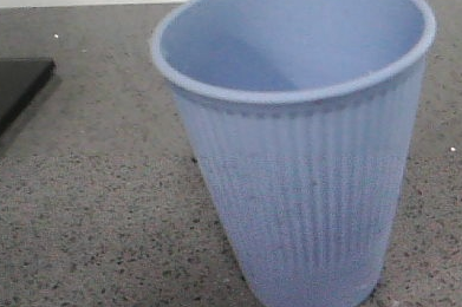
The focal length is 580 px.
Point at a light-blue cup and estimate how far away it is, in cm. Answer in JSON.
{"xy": [294, 71], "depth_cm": 21.5}
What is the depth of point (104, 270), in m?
0.249
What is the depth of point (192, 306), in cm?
23.1
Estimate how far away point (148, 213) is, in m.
0.276
